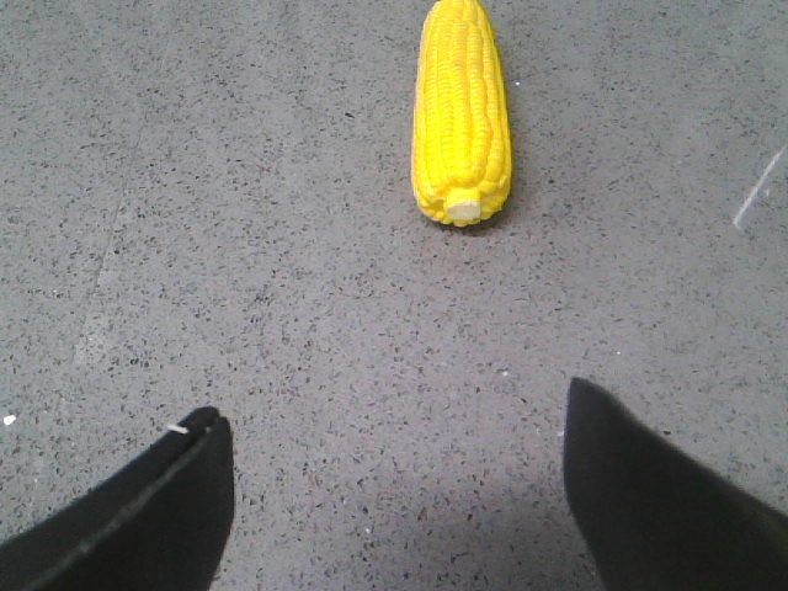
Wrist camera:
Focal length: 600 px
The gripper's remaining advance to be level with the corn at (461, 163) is 0.190m.
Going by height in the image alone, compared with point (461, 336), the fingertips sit lower.
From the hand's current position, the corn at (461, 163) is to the right.
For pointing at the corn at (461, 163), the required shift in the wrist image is up.
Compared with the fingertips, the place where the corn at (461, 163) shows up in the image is higher.
